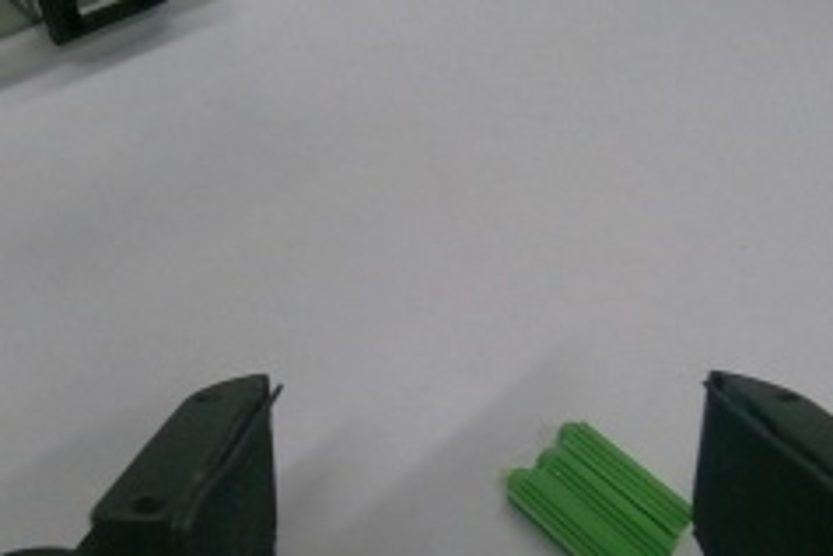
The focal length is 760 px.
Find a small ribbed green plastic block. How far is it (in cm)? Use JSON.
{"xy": [600, 505], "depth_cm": 12.5}
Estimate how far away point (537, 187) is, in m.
0.160
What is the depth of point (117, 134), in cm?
14.8
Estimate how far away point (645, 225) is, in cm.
16.1
